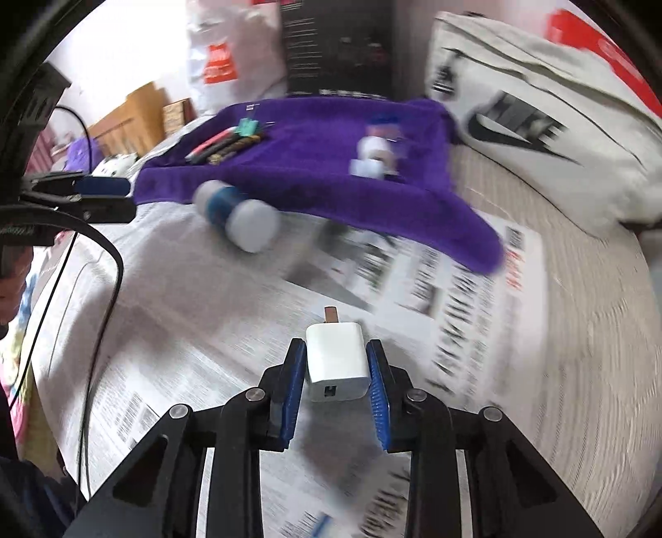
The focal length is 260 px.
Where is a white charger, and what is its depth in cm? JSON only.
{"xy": [339, 371], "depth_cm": 9.7}
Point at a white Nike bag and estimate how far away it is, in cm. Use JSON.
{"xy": [511, 107], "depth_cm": 17.6}
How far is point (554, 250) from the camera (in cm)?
16.5
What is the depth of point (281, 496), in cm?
9.0
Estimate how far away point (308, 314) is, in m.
0.15
